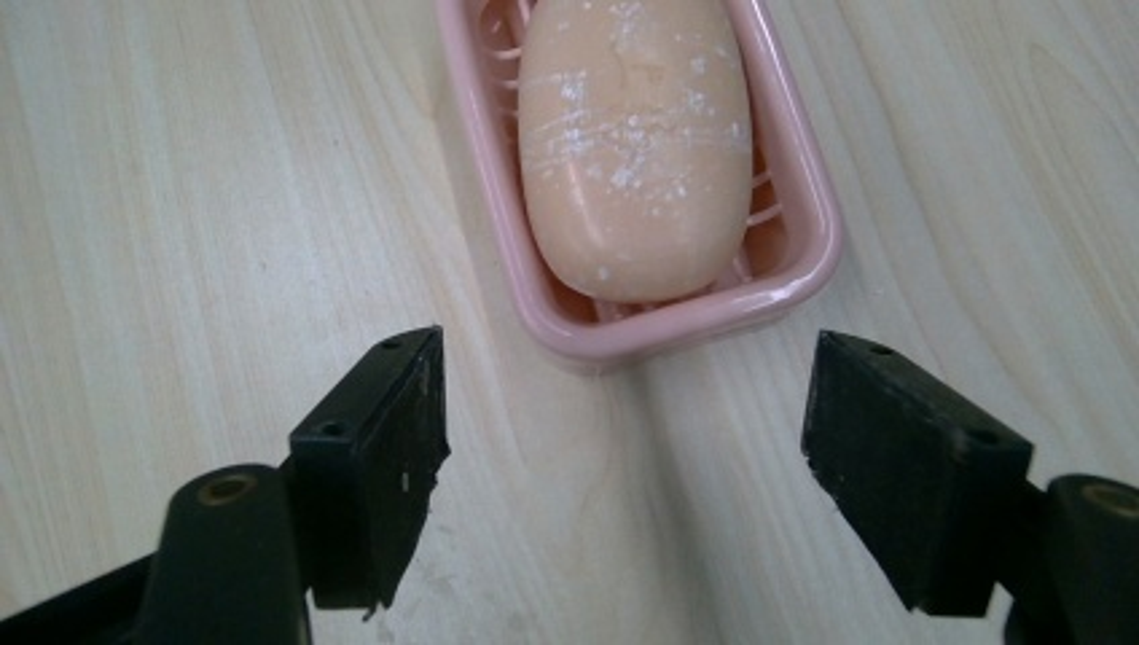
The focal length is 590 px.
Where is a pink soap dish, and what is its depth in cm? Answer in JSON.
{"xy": [595, 331], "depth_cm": 13.7}
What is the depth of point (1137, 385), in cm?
16.1
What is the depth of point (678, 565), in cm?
16.2
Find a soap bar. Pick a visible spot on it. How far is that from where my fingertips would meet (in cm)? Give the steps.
Where the fingertips would meet: pixel (614, 367), depth ≈ 11.2 cm
Soap bar: pixel (635, 111), depth ≈ 13.3 cm
Forward = object depth - fingertip depth = 13.3 - 11.2 = 2.1 cm
Right of the fingertips ≈ 0.7 cm
Down from the fingertips ≈ -5.7 cm
Total distance = √(forward² + right² + down²) = √(2.1² + 0.7² + (-5.7)²) = 6.1 cm
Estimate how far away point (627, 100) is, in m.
0.13
